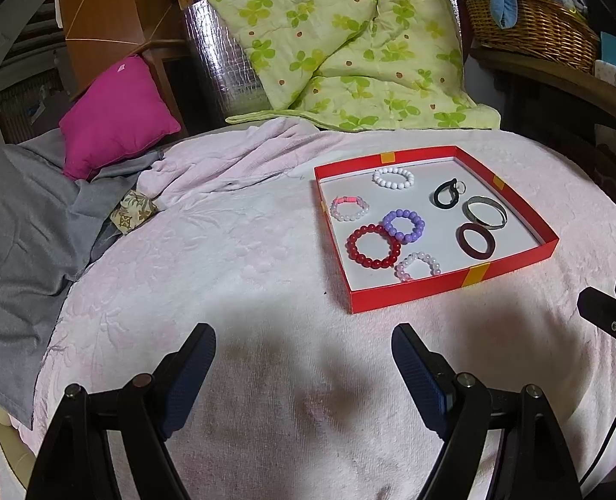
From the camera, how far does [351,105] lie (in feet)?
2.239

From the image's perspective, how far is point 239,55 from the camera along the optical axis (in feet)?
2.439

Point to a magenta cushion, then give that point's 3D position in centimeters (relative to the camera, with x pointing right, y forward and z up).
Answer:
(117,118), at (-52.5, 52.1, 37.0)

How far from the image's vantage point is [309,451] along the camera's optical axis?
5.91 inches

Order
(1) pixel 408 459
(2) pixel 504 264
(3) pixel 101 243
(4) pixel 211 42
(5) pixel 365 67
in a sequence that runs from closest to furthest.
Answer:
(1) pixel 408 459 → (2) pixel 504 264 → (3) pixel 101 243 → (5) pixel 365 67 → (4) pixel 211 42

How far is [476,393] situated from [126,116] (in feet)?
2.744

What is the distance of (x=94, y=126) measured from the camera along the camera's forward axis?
0.497 meters

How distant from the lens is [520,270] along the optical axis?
8.53 inches

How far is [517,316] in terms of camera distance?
18.4 cm

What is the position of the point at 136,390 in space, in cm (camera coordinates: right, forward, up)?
(-5.2, 5.9, -4.3)

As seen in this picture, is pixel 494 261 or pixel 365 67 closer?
pixel 494 261

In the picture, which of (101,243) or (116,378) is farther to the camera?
(101,243)

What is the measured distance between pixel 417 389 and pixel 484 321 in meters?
0.164

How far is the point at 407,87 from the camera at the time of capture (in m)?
0.659

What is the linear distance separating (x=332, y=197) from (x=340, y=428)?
0.987 feet

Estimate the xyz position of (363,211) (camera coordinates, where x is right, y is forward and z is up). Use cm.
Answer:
(7.0, 32.7, 4.9)

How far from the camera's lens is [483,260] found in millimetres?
237

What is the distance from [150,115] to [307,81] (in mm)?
496
